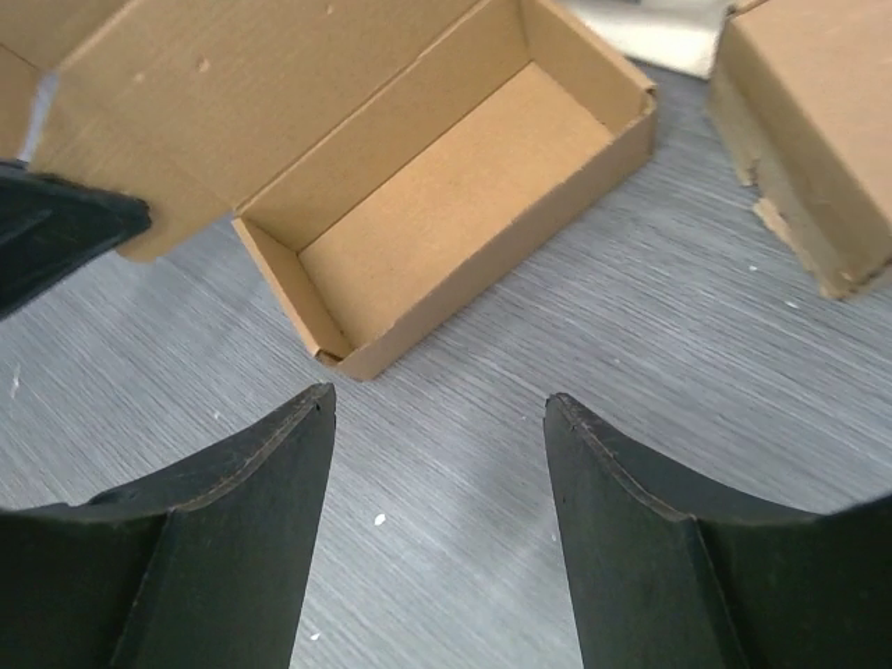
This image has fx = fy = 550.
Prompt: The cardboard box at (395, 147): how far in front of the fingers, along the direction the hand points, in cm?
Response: ~18 centimetres

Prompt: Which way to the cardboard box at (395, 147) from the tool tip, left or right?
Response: Left

